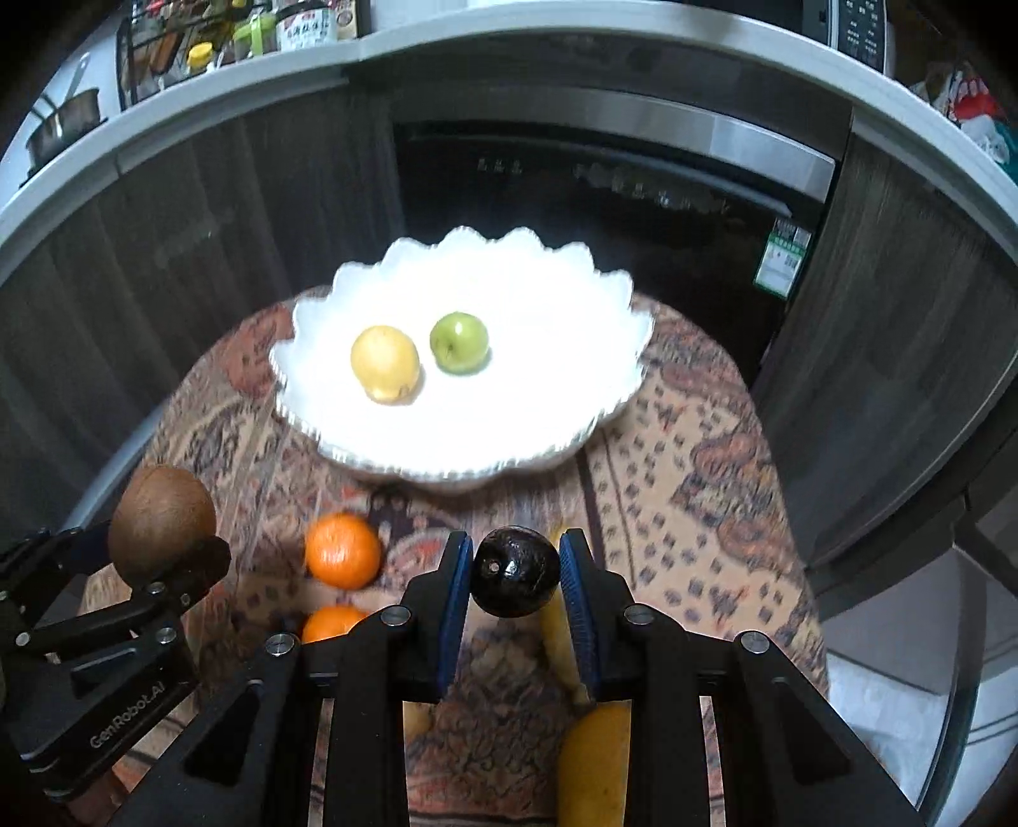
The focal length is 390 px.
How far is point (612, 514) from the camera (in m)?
0.24
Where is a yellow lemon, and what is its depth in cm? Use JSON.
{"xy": [383, 354], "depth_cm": 27.1}
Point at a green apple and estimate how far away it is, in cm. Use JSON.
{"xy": [457, 337], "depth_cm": 29.0}
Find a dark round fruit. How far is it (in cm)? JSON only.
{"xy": [514, 576], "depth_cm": 11.1}
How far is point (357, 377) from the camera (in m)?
0.28
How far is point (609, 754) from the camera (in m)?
0.13
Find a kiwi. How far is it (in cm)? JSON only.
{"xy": [182, 504], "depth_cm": 11.3}
